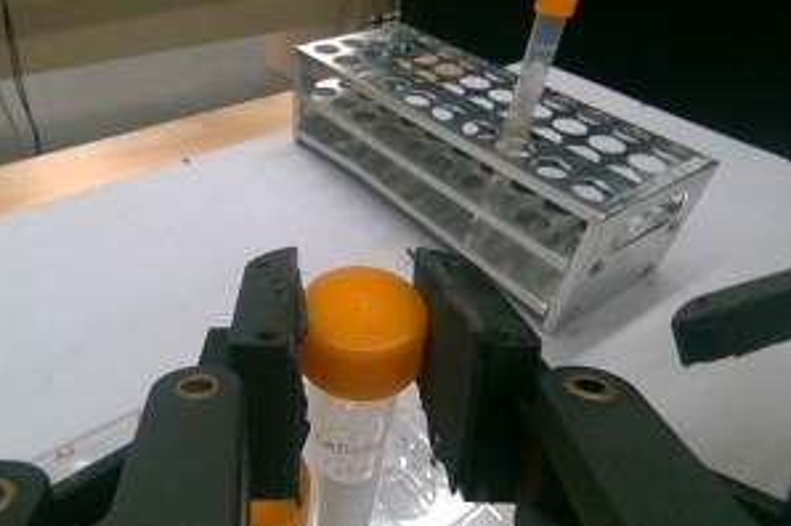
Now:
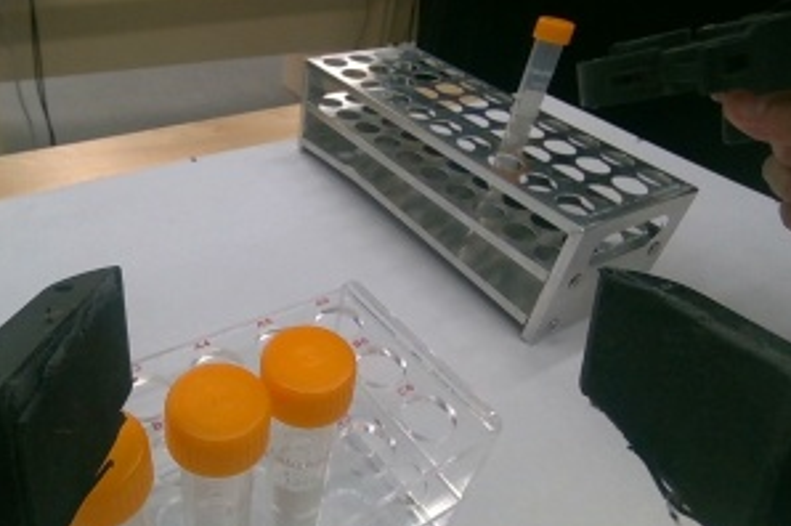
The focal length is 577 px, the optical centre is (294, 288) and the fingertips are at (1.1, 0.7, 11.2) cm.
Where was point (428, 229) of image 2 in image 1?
[433, 218]
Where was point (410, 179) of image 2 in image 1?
[412, 168]
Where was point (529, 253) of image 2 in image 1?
[546, 242]
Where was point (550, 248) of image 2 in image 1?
[567, 235]
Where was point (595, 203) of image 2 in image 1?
[613, 185]
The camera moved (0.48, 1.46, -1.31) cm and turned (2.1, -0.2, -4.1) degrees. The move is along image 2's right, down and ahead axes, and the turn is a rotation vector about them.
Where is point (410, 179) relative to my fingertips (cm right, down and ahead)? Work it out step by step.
Match in image 1: (412, 168)
Lens distortion: small
With the camera's turn undone = (412, 168) rotated by (-2.1, 0.2, 4.1) degrees = (421, 199)
Parallax in y = 199 - 179 = 20 px
Pixels from centre = 199 - 288 = -89 px
Depth = (focal length × move down - pixels from centre × move ahead) / parallax = (577 × 1.46 - (-89) × (-1.31)) / 20 = (842.42 - 116.59) / 20 = 725.83 / 20 = 36.3 cm
Right of the camera = (x - centre x) × depth / focal length = (410 - 294) × 36.3 / 577 = 7.3 cm
Down from the camera = (y - centre y) × depth / focal length = (179 - 288) × 36.3 / 577 = -6.9 cm
Offset = (right, down, depth) - fingertips = (7.3, -6.9, 36.3) - (1.1, 0.7, 11.2) = (6.2, -7.6, 25.1) cm
Between the fingers? no
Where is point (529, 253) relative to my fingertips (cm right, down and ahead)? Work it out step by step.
Match in image 1: (546, 242)
Lens distortion: small
With the camera's turn undone = (546, 242) rotated by (-2.1, 0.2, 4.1) degrees = (550, 281)
Parallax in y = 281 - 253 = 28 px
Pixels from centre = 281 - 288 = -7 px
Depth = (focal length × move down - pixels from centre × move ahead) / parallax = (577 × 1.46 - (-7) × (-1.31)) / 28 = (842.42 - 9.17) / 28 = 833.25 / 28 = 29.8 cm
Right of the camera = (x - centre x) × depth / focal length = (529 - 294) × 29.8 / 577 = 12.1 cm
Down from the camera = (y - centre y) × depth / focal length = (253 - 288) × 29.8 / 577 = -1.8 cm
Offset = (right, down, depth) - fingertips = (12.1, -1.8, 29.8) - (1.1, 0.7, 11.2) = (11.0, -2.5, 18.6) cm
Between the fingers? no
